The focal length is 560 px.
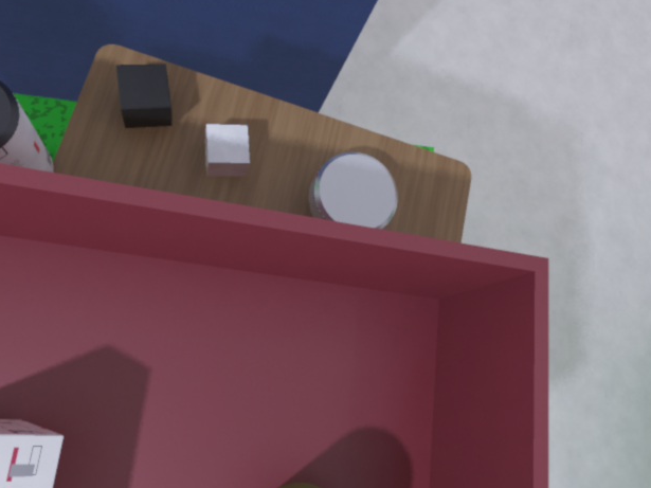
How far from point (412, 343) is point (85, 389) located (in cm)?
29.9

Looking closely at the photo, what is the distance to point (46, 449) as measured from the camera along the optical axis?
0.381 metres

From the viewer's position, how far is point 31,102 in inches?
20.52

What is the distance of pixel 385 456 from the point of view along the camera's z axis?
1.723 feet

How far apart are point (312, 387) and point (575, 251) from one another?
1282 mm

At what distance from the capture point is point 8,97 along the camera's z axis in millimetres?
398

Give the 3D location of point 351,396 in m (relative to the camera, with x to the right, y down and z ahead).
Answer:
(0.025, 0.144, 0.530)

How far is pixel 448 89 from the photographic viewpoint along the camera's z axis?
1589 millimetres

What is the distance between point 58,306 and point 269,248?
0.199 metres

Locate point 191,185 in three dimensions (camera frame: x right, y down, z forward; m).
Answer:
(-0.128, -0.056, 0.540)

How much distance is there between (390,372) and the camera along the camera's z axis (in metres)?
0.544

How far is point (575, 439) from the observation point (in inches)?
57.01

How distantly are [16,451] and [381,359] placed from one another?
0.309m

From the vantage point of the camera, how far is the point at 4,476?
1.194 feet

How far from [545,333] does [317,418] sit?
224mm

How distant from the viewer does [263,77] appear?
1.149 m

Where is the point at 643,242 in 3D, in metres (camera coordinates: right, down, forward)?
(0.947, -0.003, 1.640)
